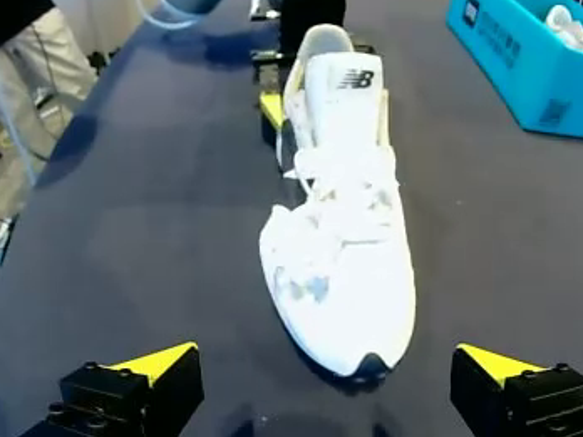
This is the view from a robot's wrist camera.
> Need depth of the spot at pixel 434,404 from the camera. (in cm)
21.7 centimeters
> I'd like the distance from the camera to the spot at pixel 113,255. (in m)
0.301 meters
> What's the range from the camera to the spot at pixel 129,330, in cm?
25.9 centimeters
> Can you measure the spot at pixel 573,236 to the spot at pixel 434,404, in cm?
24.6 centimeters
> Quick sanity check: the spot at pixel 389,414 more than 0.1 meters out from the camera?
Yep
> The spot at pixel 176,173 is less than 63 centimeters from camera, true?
Yep
